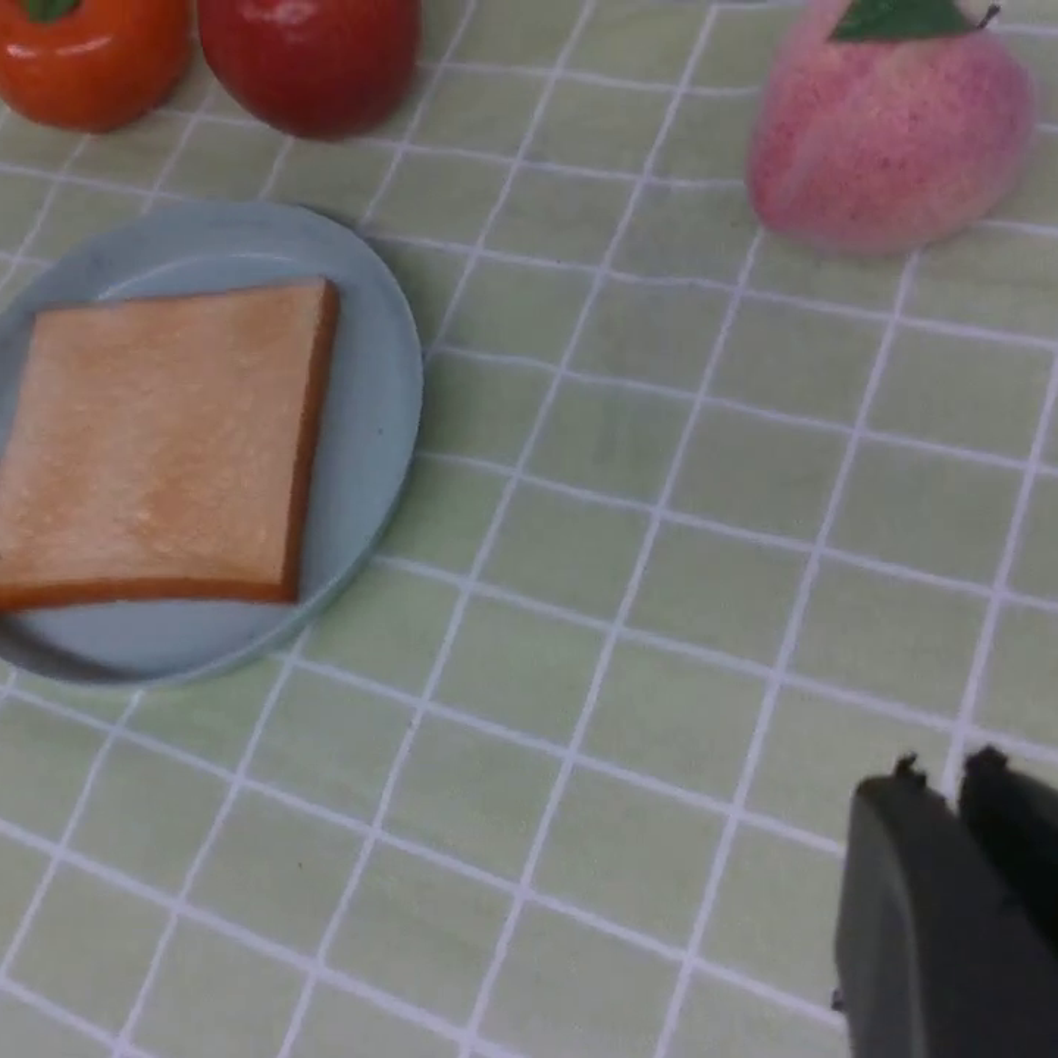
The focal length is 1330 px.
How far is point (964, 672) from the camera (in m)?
0.357
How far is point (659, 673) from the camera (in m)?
0.384
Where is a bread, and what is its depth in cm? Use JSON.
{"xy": [146, 509], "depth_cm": 44.7}
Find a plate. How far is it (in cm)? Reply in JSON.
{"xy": [197, 247], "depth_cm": 50.3}
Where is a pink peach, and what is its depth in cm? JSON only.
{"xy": [897, 119], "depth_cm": 36.3}
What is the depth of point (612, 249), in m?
0.454
